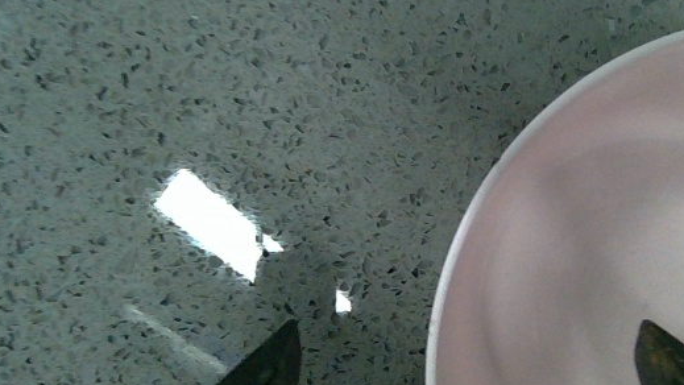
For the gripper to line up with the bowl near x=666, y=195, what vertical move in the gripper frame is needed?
Up: 10 mm
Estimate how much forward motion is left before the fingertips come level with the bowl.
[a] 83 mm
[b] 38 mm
[b] 38 mm
